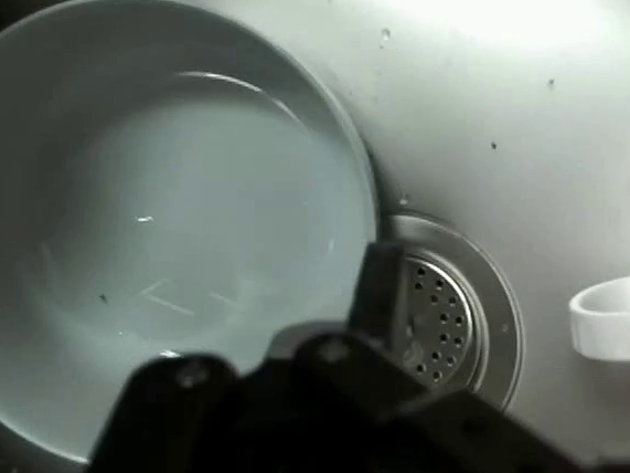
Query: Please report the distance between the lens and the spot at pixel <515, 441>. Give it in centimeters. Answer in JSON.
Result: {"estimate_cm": 8.9}
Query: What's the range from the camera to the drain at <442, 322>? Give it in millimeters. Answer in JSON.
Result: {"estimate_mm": 359}
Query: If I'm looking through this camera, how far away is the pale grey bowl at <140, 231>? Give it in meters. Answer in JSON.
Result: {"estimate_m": 0.386}
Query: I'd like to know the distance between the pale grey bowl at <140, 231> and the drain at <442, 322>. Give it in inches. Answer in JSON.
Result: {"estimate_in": 5.6}
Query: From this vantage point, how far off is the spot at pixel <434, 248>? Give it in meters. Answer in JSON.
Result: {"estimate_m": 0.355}
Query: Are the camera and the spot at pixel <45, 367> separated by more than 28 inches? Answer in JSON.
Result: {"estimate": false}
